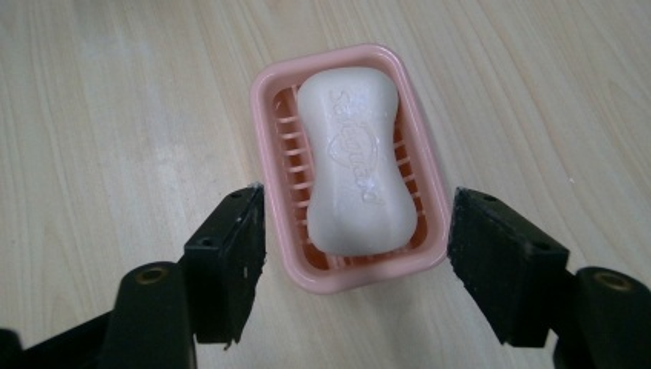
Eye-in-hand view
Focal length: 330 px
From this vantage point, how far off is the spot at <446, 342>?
175 mm, roughly.
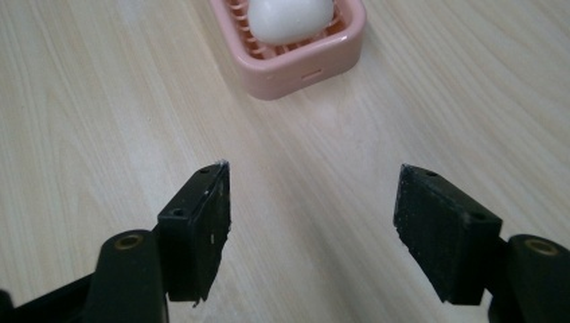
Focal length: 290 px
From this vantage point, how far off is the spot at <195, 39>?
213 mm, roughly.
